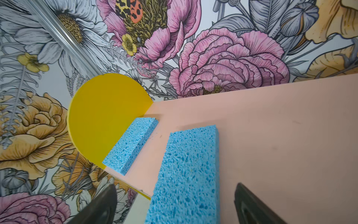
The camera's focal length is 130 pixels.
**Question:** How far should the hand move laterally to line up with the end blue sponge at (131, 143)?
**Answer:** From here, 85 mm left.

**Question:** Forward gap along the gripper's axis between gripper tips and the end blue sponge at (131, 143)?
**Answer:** 142 mm forward.

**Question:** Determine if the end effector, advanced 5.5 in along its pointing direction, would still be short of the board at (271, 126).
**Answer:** no

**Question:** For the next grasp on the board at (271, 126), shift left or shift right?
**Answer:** For the board at (271, 126), it's right.

